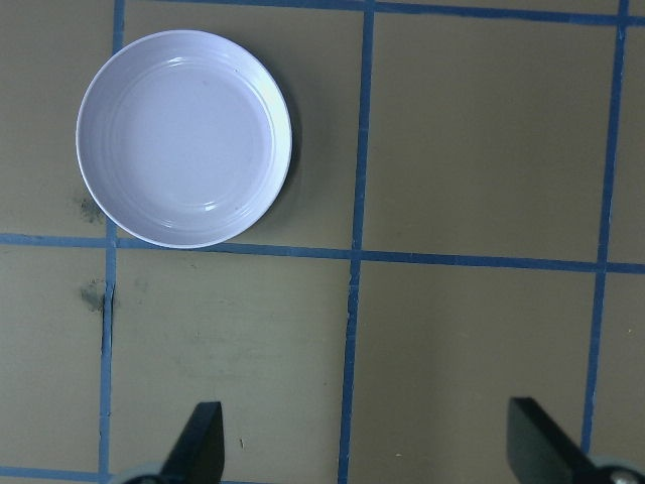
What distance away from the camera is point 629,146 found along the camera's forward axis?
1.476 feet

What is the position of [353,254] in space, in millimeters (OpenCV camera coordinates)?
(24, 15, 456)

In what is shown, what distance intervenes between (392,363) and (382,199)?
16.2cm

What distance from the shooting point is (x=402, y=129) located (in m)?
0.450

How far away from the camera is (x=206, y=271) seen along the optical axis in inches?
17.99

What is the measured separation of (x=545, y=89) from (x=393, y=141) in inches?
6.10

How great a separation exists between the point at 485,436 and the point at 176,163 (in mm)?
405

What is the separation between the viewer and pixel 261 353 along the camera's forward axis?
1.510 ft

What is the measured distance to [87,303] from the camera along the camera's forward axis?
1.505 feet

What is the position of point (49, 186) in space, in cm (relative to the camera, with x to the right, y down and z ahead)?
(-27.2, -5.2, 45.4)

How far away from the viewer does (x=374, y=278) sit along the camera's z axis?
1.497 ft

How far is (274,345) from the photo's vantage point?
46.0 centimetres

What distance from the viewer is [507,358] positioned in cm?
45.9

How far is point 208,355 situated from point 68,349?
140mm

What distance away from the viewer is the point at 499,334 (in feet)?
1.503

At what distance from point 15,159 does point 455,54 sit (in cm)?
43.9

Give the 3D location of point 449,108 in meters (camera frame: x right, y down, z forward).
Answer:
(0.117, -0.126, 0.449)

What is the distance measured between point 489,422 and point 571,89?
1.102 feet
